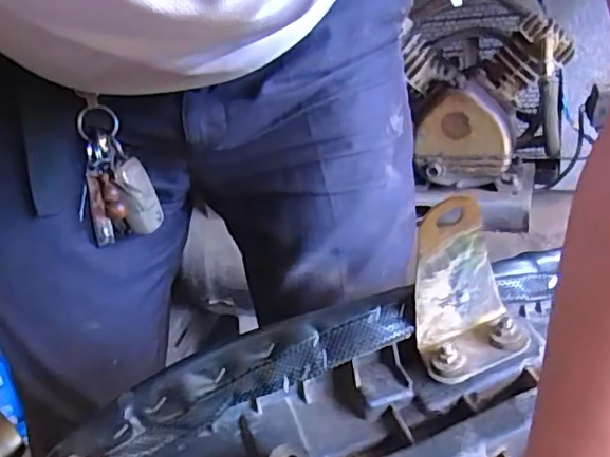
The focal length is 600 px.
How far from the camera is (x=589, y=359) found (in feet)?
0.636

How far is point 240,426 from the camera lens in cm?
37.2

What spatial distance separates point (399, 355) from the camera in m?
0.384

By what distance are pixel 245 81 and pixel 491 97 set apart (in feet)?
2.018

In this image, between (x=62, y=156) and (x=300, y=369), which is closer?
(x=300, y=369)

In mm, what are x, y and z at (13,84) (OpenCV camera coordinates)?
(-234, -115, 477)

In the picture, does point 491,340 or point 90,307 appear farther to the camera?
point 90,307

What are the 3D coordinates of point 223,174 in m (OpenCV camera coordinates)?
(-0.071, -0.047, 0.523)

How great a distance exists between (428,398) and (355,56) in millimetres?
277

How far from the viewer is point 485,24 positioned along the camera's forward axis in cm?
112.8

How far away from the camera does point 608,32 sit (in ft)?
4.175

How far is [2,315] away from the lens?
51.2 centimetres

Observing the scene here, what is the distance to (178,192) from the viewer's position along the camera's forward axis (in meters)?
0.552

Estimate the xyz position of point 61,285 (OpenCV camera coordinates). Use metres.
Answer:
(-0.206, 0.048, 0.508)

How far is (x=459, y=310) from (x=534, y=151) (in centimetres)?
86.5

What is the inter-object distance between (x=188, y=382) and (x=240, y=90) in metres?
0.239

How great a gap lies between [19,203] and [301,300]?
0.809 feet

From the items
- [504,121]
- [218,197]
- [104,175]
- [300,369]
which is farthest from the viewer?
[504,121]

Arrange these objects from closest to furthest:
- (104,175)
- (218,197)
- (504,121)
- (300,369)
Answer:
(300,369) < (104,175) < (218,197) < (504,121)

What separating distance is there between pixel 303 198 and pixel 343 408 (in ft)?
0.609

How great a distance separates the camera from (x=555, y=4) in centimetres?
133.5

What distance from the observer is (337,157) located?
502mm

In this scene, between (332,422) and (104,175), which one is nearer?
(332,422)
